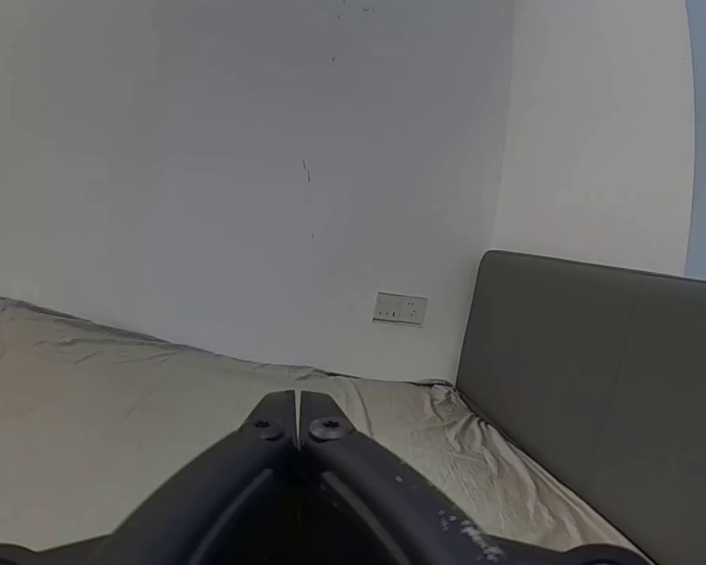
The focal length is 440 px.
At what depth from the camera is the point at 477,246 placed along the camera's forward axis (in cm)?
151.8

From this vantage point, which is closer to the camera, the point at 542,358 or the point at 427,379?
the point at 542,358

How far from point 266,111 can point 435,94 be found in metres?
0.59

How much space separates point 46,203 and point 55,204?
3.5 cm

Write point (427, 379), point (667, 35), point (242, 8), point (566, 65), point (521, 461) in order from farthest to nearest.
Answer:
point (427, 379), point (242, 8), point (566, 65), point (521, 461), point (667, 35)

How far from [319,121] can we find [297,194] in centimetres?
25.4

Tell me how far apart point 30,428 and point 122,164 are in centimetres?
90.9

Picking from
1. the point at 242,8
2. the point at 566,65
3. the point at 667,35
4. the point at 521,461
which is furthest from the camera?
the point at 242,8

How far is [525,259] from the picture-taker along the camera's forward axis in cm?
121.7

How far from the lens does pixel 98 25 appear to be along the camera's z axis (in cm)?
115.9

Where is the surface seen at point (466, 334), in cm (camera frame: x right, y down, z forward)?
(39.4, 18.6, 150.1)

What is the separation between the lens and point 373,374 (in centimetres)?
151.9

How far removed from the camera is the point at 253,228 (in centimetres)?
137.3

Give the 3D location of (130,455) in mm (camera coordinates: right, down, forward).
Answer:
(-404, 342, 728)

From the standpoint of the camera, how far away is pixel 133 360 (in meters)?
1.16

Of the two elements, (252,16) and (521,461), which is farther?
(252,16)

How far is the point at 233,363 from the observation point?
4.479 feet

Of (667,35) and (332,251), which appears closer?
(667,35)

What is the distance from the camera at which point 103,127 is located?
1228 mm

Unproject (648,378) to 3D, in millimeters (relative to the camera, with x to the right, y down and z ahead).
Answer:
(548, 199, 703)

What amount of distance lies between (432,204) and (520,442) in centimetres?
80.9

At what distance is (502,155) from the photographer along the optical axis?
148.8 cm

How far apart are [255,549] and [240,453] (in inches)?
0.79
